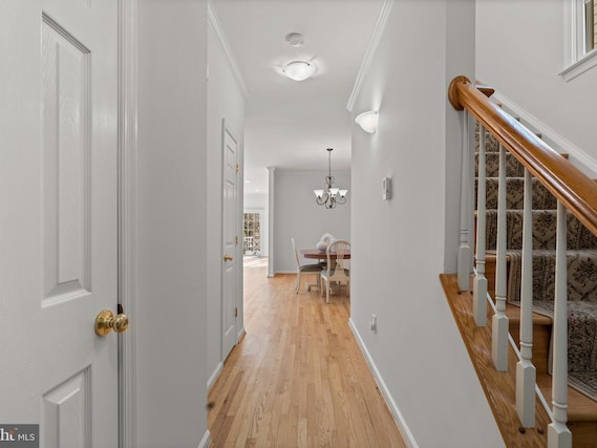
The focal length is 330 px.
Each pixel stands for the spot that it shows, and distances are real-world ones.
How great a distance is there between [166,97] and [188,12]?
52 cm

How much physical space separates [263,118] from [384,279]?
9.99 feet

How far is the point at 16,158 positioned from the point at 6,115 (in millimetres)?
80

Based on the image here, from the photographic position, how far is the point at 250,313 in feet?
15.3

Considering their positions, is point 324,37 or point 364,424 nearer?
point 364,424

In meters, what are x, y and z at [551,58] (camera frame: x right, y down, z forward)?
(1.90, -1.25, 2.48)

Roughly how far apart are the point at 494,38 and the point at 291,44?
1.88 meters

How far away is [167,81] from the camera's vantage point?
1316mm

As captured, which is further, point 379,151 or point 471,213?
point 379,151

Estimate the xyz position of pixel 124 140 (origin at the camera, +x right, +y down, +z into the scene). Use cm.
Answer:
(-54, -26, 103)

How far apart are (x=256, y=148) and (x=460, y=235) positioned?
534cm

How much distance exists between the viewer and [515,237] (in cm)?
170

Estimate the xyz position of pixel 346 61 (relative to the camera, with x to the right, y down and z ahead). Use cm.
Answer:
(43, -144, 295)

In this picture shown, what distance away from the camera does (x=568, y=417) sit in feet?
3.12

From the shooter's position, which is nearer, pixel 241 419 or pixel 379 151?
pixel 241 419

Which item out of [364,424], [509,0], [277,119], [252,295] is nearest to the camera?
[364,424]

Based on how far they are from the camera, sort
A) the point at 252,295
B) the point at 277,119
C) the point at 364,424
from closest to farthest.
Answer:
the point at 364,424
the point at 277,119
the point at 252,295

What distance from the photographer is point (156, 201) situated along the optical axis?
4.00 ft

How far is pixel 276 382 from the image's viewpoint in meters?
2.54

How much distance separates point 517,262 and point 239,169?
109 inches

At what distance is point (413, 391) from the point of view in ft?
5.67

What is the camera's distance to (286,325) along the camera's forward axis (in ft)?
13.3

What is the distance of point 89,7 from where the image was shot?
2.98 ft
